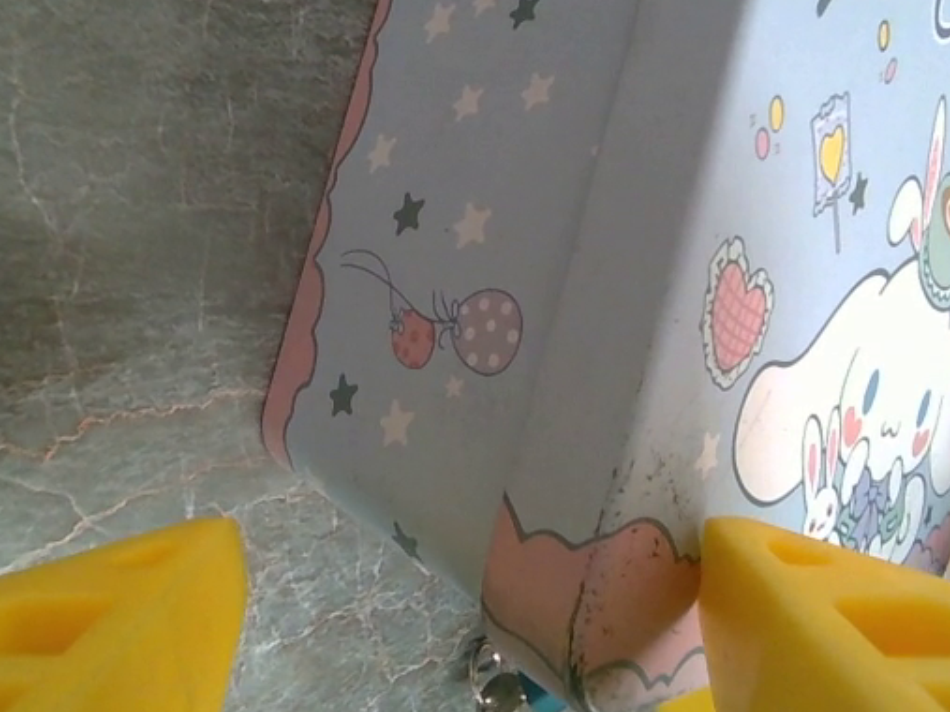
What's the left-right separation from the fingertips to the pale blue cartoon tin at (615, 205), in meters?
Maybe 0.017 meters right.

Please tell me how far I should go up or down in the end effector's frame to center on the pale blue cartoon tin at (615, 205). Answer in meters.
Move the gripper 0.043 meters up.

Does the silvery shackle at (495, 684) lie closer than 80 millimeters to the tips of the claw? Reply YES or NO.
NO.

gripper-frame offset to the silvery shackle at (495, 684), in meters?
Move the gripper 0.008 meters right, 0.108 meters down and 0.059 meters forward.

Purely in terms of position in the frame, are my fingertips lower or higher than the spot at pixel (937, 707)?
The fingertips are higher in the frame.

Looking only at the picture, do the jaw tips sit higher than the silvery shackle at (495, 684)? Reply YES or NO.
YES.

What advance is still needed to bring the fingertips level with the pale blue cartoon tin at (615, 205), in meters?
Looks like 0.011 meters.

